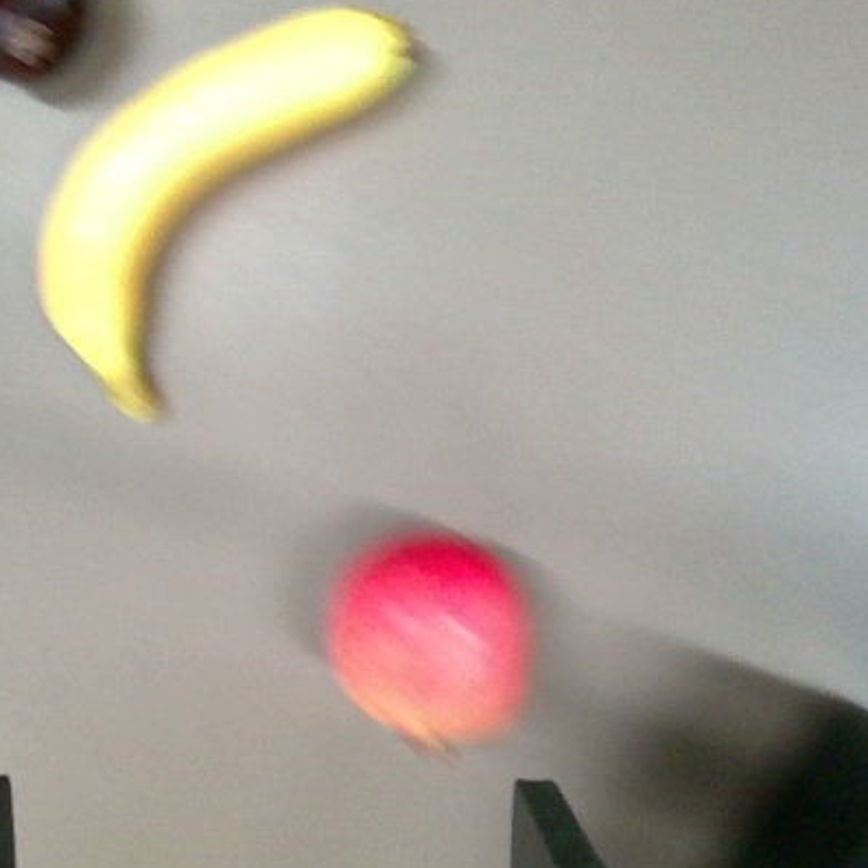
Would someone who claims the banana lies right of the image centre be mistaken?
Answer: yes
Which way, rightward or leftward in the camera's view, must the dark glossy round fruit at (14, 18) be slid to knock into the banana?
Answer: rightward
